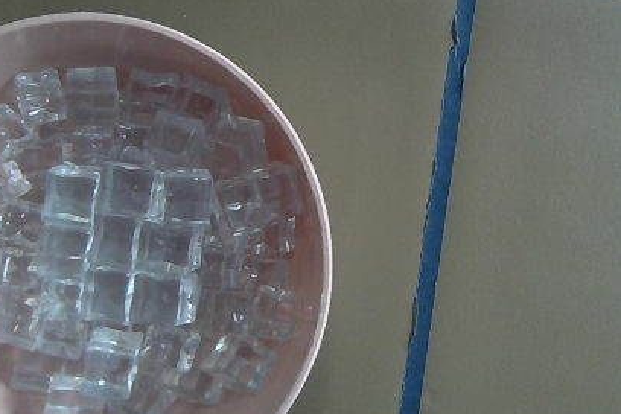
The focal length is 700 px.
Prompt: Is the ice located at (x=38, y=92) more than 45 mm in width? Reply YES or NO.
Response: NO

